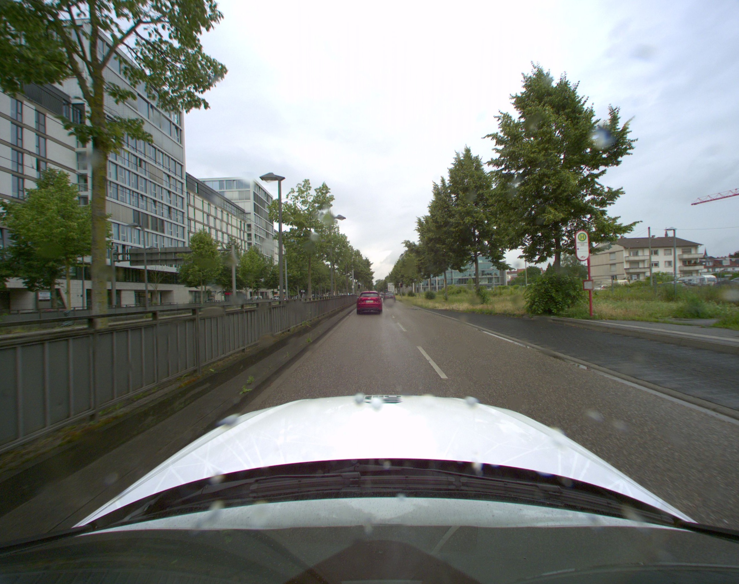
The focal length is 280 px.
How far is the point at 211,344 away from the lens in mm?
4259

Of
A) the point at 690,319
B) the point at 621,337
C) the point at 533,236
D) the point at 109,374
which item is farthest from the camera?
the point at 533,236

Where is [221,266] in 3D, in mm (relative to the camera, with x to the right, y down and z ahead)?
(-13582, -2118, 24599)

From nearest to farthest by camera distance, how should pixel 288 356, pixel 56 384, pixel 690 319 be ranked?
pixel 56 384 < pixel 288 356 < pixel 690 319

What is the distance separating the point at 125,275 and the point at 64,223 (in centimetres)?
4250

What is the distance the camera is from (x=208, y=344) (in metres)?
4.21

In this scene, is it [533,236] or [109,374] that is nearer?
[109,374]

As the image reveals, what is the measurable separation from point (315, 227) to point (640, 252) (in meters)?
83.6

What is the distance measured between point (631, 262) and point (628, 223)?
73.9 metres

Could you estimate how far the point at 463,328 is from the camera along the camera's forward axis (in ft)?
37.3

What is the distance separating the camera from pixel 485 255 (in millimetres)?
21110

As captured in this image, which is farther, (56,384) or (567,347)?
(567,347)

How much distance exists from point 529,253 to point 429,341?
10.4m

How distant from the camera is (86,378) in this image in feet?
7.88

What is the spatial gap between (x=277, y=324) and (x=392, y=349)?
10.2 ft

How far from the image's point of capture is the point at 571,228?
13.3m

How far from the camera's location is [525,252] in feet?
50.2

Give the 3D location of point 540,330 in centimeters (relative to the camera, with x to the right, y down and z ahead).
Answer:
(577, 138, 962)

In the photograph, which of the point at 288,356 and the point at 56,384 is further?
the point at 288,356

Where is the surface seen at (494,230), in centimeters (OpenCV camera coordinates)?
(852, -418, 1965)

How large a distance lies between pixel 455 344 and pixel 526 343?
6.43 feet

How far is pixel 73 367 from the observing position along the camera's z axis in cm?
231

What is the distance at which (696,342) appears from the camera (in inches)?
246
